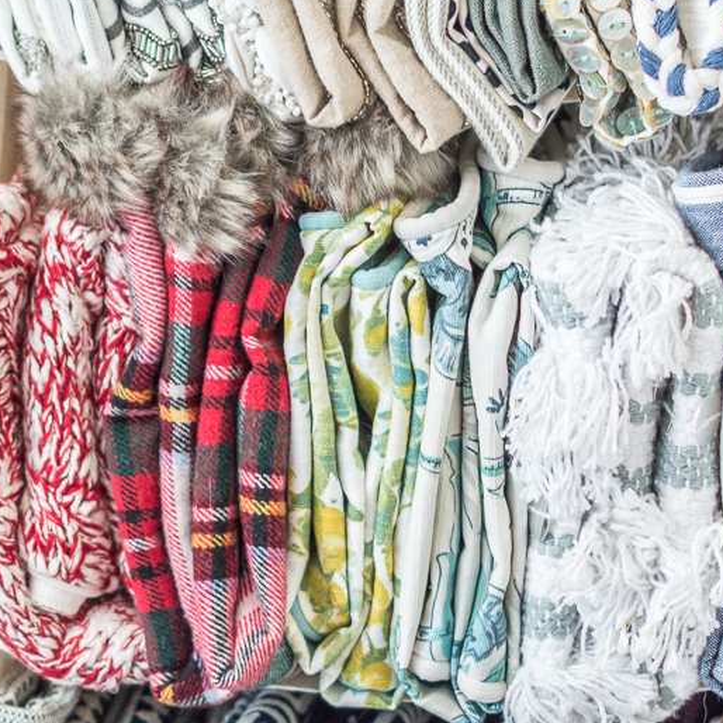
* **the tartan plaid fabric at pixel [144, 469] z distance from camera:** 111.5 centimeters.
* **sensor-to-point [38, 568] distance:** 113.9 centimeters.
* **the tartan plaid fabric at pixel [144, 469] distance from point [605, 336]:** 22.5 centimeters.
